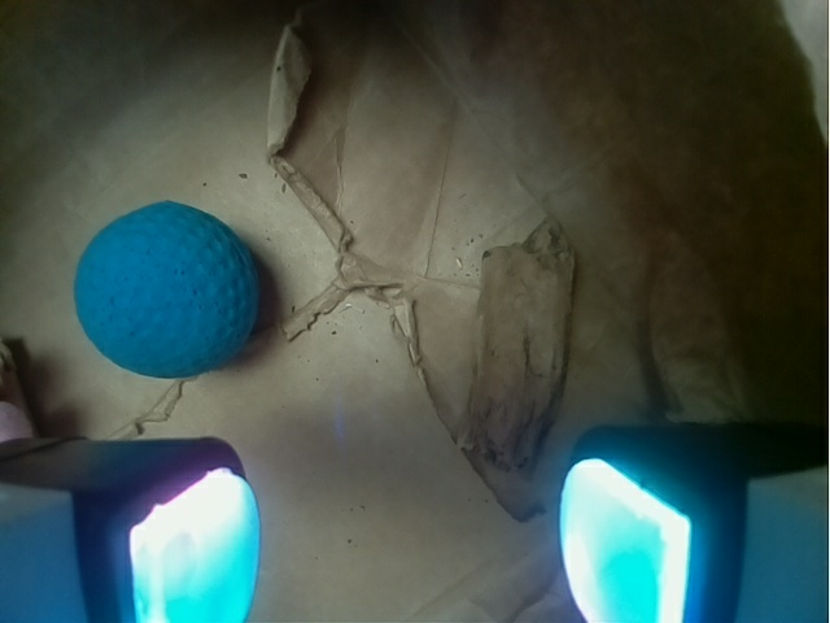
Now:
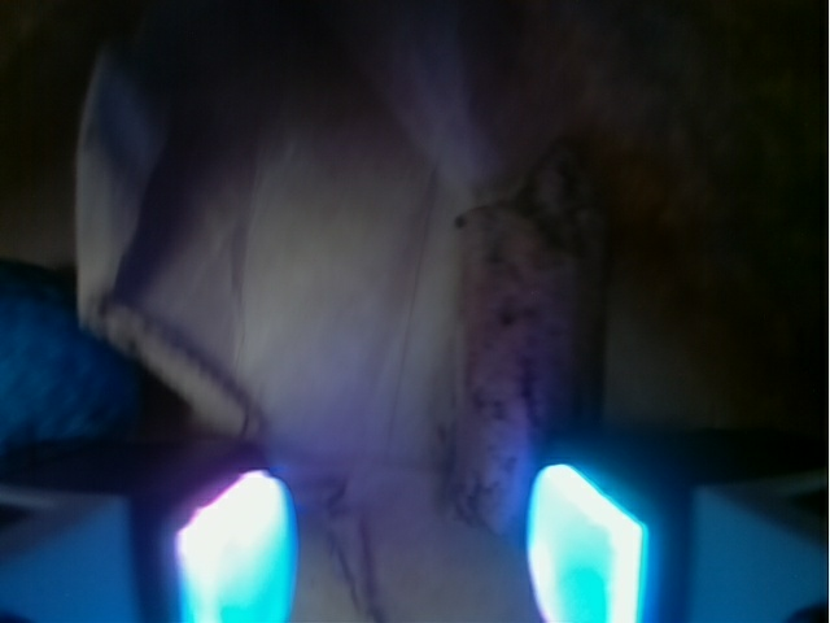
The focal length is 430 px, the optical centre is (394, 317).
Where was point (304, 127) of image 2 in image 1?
[376, 75]
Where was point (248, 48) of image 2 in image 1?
[344, 31]
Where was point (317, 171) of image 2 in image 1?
[384, 99]
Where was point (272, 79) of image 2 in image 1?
[358, 48]
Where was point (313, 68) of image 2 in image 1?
[381, 42]
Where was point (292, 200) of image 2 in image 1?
[370, 115]
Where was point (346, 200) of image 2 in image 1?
[400, 115]
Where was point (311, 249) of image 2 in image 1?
[381, 142]
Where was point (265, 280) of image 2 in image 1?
[354, 159]
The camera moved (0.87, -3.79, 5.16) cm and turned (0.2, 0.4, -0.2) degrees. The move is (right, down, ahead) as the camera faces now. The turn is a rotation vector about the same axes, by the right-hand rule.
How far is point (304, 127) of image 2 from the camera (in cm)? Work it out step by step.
In image 1: (376, 75)
Lens distortion: small
Without the rotation = (376, 75) rotated by (-0.2, -0.4, 0.2) degrees = (374, 77)
Disparity in x = 374 − 304 = 70 px
Pixels from centre = 374 − 394 = -20 px
Depth = (focal length × move right − pixels from centre × move ahead) ÷ disparity = (430 × 0.87 − (-20) × 5.16) ÷ 70 = (374.1 − (-103.2)) ÷ 70 = 477.3 ÷ 70 = 6.8 cm
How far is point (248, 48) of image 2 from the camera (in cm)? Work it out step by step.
In image 1: (344, 31)
Lens distortion: too large to triangulate
Depth by eye ≈ 6.6 cm
